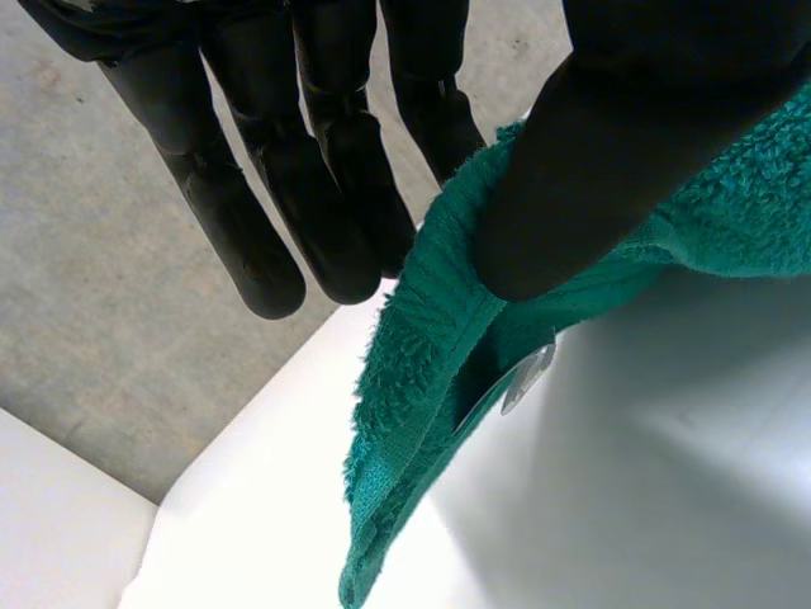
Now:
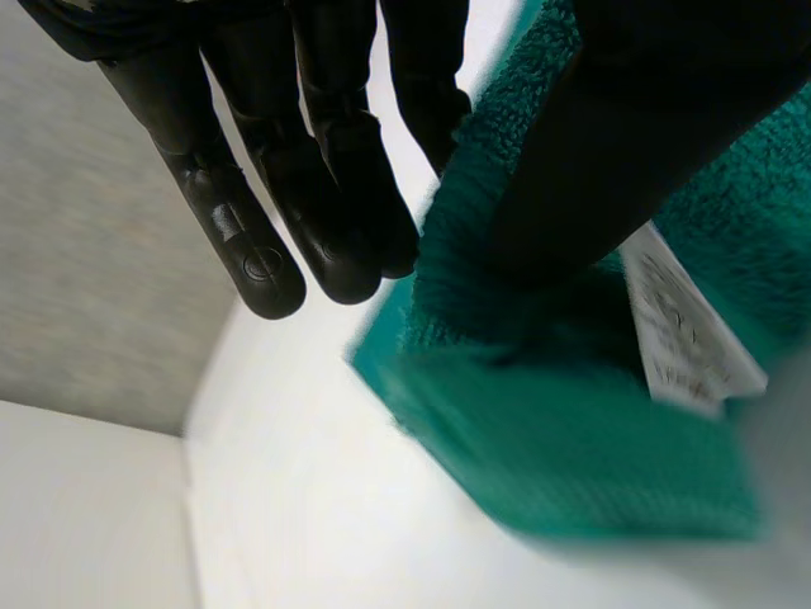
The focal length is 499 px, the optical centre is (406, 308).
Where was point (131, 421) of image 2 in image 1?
[112, 469]
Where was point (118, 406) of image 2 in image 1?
[107, 448]
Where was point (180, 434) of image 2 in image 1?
[159, 502]
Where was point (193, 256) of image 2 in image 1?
[243, 318]
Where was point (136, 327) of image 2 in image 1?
[158, 371]
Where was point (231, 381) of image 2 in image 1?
[227, 467]
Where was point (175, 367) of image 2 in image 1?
[181, 425]
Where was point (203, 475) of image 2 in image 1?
[153, 569]
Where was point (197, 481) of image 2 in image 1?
[144, 573]
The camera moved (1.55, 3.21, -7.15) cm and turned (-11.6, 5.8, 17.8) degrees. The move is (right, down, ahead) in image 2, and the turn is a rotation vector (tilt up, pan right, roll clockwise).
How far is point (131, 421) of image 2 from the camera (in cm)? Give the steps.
Same point in image 1: (112, 469)
Lens distortion: small
Without the rotation = (112, 469) rotated by (11.6, -5.8, -17.8) degrees = (111, 459)
Parallax in y = 459 - 421 = 38 px
Pixels from centre = 459 - 308 = 151 px
Depth = (focal length · move down - pixels from centre · move ahead) / parallax = (499 · 3.21 - 151 · (-7.15)) / 38 = (1601.79 - (-1079.65)) / 38 = 2681.44 / 38 = 70.6 cm
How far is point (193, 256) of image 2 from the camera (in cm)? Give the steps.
Same point in image 1: (243, 318)
Lens distortion: small
Without the rotation = (243, 318) rotated by (11.6, -5.8, -17.8) degrees = (180, 276)
Parallax in y = 276 - 256 = 20 px
Pixels from centre = 276 - 308 = -32 px
Depth = (focal length · move down - pixels from centre · move ahead) / parallax = (499 · 3.21 - (-32) · (-7.15)) / 20 = (1601.79 - 228.8) / 20 = 1372.99 / 20 = 68.6 cm
